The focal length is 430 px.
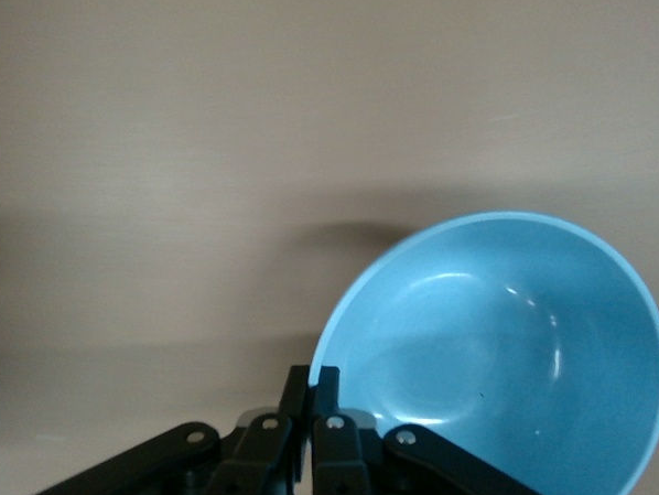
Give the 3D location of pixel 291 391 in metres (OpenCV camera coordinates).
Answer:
(-0.012, 0.047, 0.140)

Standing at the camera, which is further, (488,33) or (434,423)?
(488,33)

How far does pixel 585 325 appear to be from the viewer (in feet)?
0.537

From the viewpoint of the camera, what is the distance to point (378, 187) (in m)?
0.206

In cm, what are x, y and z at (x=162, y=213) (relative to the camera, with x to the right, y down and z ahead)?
(-7.9, -1.6, 20.3)

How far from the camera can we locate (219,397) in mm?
212

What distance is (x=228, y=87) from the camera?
0.198m

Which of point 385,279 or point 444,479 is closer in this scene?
point 444,479

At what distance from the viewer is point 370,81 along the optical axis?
0.660 feet

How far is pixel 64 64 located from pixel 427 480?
220mm

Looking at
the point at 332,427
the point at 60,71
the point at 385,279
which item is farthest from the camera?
the point at 60,71

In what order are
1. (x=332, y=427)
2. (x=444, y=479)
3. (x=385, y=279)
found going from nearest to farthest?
(x=444, y=479)
(x=332, y=427)
(x=385, y=279)

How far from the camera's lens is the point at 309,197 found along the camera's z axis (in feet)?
0.672

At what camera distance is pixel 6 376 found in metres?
0.207

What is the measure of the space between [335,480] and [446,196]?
151 mm

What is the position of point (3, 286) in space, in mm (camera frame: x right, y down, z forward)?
(-153, 18, 202)

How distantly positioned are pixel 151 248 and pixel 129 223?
0.051 ft

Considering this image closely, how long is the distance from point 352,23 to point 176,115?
92 millimetres

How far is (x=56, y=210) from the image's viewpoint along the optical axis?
0.200m

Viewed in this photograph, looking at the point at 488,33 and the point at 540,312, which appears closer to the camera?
the point at 540,312

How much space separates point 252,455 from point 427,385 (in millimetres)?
101

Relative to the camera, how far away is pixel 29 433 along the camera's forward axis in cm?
21.0

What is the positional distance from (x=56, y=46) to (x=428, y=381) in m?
0.222
